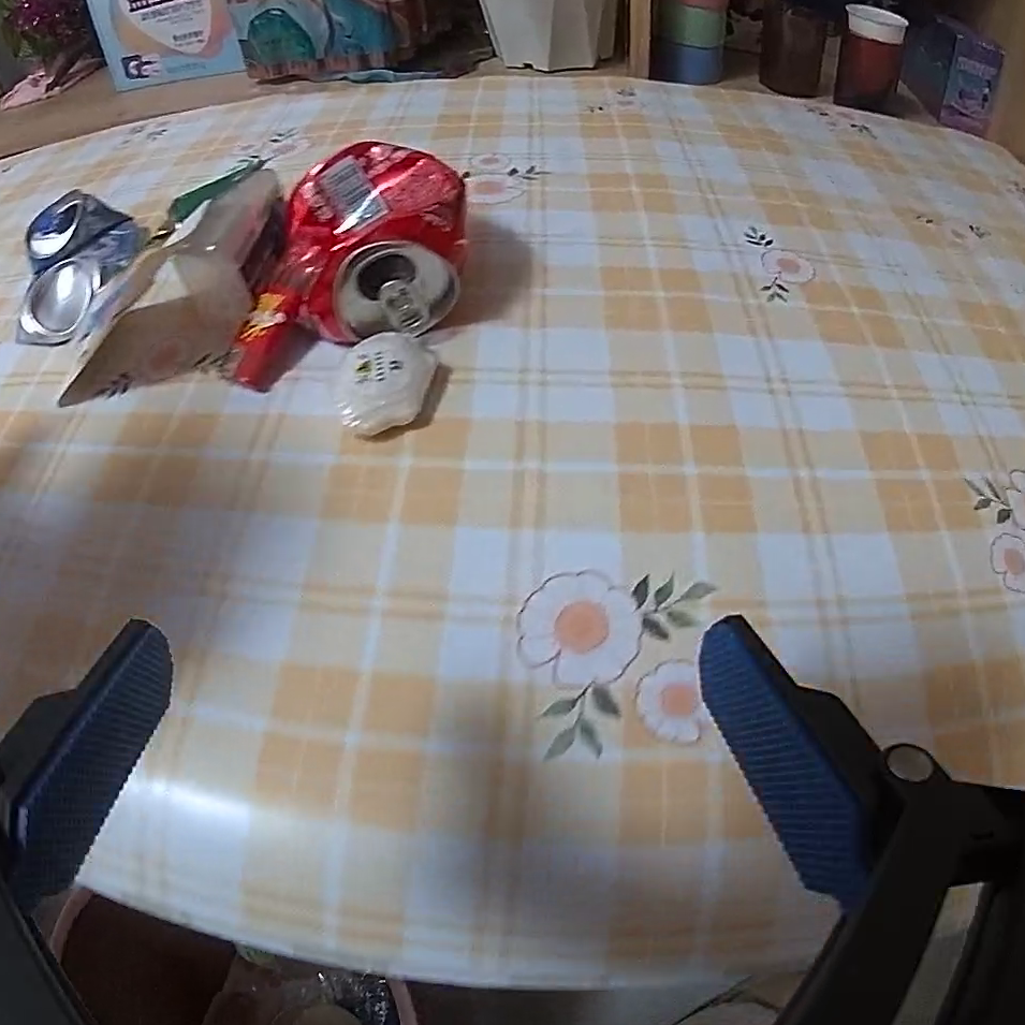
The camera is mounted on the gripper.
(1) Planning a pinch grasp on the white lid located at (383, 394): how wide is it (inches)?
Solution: 1.4 inches
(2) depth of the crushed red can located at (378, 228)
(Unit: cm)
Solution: 25.8 centimeters
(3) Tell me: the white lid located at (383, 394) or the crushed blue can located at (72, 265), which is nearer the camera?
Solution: the white lid
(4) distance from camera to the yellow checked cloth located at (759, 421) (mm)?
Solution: 241 millimeters
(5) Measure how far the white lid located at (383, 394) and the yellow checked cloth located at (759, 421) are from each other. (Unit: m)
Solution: 0.148 meters
